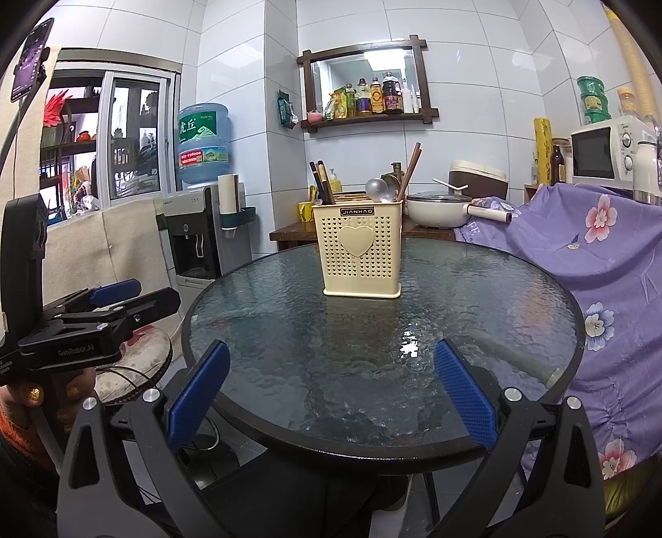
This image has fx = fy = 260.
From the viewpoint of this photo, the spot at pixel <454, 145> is 1.146 metres away.
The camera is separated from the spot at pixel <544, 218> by 0.737 metres.
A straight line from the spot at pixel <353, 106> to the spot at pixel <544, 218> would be 1.097 metres long.
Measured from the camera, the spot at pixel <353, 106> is 1.194 metres away.
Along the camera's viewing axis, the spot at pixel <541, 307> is 0.316 metres out.
